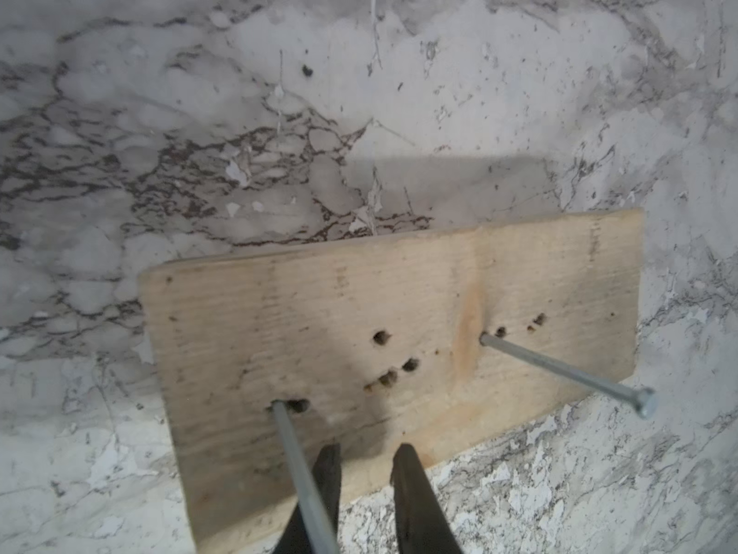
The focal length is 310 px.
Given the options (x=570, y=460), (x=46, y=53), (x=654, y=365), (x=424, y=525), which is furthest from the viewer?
(x=654, y=365)

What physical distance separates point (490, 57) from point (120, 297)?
0.179 meters

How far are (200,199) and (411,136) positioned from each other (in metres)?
0.089

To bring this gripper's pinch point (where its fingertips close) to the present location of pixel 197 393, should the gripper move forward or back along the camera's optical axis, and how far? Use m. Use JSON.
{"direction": "back", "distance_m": 0.019}

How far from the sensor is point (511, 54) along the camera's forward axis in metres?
0.153

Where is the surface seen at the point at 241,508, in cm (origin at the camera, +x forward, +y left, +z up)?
(8.4, 3.5, -6.0)

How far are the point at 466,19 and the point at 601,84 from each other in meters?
0.096

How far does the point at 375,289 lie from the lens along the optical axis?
9.2cm

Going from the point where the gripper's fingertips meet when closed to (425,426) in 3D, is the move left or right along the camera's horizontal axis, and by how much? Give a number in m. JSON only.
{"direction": "right", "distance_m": 0.021}

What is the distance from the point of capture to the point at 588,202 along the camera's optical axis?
0.622 ft

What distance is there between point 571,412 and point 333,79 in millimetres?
233

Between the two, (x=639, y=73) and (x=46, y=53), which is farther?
(x=639, y=73)

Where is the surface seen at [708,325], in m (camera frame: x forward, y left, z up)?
(0.271, -0.288, -0.039)

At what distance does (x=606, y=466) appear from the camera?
0.780 feet

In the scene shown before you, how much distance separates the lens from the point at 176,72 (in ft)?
0.330

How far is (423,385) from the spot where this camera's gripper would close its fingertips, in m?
0.029

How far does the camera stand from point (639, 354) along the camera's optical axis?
234 mm

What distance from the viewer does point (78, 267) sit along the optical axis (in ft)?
0.317

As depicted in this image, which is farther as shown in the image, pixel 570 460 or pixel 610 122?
pixel 570 460

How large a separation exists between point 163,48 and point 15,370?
0.346 feet

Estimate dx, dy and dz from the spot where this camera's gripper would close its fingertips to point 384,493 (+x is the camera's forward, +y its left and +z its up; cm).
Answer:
(6.2, -1.0, -5.1)

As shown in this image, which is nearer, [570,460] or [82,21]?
[82,21]

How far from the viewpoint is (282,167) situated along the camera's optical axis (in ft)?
0.385

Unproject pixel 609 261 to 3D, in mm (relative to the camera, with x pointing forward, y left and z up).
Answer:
(129, -98, 6)

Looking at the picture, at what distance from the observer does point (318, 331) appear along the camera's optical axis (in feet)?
0.282

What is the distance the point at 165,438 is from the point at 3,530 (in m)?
0.051

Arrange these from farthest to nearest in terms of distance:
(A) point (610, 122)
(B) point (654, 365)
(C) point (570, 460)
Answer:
1. (B) point (654, 365)
2. (C) point (570, 460)
3. (A) point (610, 122)
